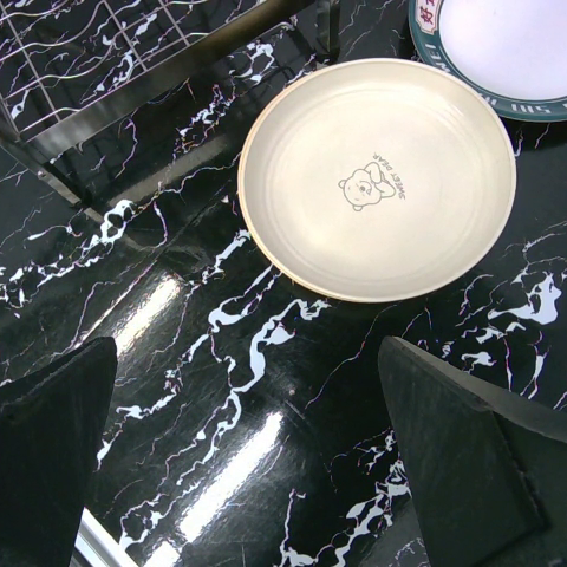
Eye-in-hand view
**How much more forward travel do the fingers need to be level with the bear-print cream plate at <377, 165>, in cm? No need to be exact. Say it as you would aloud.**
Twenty-three centimetres.

**Relative to the gripper, how far over to the left or right is the bear-print cream plate at <377, 165>, in cm? No need to be exact. Say it as you would aloud.**
Right by ten centimetres.

